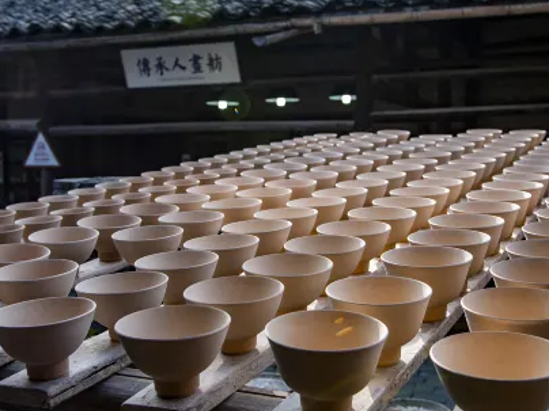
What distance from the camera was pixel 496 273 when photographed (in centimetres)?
160

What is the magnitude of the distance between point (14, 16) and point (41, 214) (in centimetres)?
755

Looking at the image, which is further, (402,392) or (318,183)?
(402,392)

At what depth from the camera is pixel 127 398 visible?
1.33 meters

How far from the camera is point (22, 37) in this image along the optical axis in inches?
287

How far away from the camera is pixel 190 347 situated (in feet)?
3.84

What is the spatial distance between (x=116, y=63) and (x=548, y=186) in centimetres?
706

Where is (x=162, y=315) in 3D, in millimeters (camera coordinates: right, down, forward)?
(-226, 222, 1369)

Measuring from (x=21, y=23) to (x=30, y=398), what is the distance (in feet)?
22.8

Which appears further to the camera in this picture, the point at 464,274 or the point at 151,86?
the point at 151,86

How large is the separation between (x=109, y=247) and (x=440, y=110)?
5.35 meters

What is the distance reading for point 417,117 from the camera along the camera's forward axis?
276 inches

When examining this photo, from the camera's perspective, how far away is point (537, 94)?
25.9ft

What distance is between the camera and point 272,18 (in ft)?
20.6

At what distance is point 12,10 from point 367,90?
234 inches

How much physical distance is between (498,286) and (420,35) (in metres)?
6.08

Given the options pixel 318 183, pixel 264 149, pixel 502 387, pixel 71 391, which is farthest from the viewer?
pixel 264 149

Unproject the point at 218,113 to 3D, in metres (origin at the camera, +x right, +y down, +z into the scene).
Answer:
(-0.81, -1.34, 9.70)

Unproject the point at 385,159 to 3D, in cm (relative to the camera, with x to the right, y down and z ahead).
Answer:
(59, -25, 359)

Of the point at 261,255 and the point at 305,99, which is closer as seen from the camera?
the point at 261,255

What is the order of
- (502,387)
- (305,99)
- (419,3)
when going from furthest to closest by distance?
1. (305,99)
2. (419,3)
3. (502,387)

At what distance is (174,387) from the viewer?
123 cm

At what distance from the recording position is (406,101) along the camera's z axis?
25.9 feet
